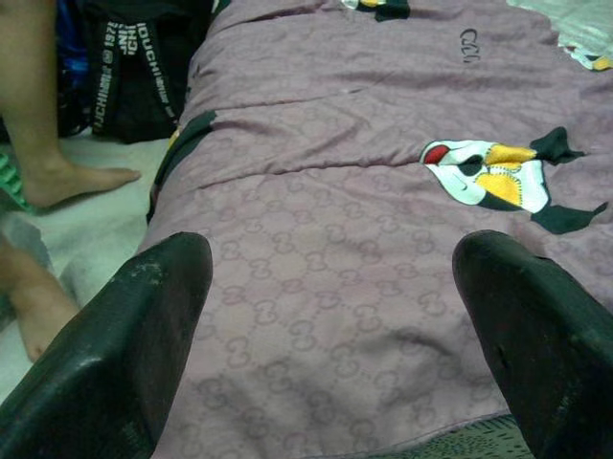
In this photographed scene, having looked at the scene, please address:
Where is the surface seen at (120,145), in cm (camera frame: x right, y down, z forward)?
(-52.2, -22.8, 108.4)

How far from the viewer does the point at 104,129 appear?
41.37 inches

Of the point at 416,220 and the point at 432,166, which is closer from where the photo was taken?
the point at 416,220

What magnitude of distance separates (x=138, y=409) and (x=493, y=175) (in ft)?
1.00

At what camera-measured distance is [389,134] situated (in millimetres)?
344

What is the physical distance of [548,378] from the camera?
63 mm

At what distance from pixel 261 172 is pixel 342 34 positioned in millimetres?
343

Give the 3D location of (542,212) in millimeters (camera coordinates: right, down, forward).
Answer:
(168, -10, 277)

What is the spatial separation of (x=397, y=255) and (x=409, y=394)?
0.08 metres

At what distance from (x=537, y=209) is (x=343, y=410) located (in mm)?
201

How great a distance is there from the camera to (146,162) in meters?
1.03

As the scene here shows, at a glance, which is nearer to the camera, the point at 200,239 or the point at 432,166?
the point at 200,239

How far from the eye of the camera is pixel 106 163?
1.02m

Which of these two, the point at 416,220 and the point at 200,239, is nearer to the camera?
the point at 200,239

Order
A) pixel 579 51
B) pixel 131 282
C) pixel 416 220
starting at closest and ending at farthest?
pixel 131 282 → pixel 416 220 → pixel 579 51

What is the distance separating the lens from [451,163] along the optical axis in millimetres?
309

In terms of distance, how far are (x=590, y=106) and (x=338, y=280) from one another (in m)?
0.35

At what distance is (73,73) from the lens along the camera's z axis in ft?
3.52

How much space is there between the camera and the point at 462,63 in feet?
1.56

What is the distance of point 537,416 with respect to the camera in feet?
0.22

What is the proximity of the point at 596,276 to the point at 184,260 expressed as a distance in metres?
0.23

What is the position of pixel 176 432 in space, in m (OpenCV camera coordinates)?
(-0.067, 0.105, 0.198)

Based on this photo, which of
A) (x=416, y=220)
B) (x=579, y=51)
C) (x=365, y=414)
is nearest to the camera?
(x=365, y=414)
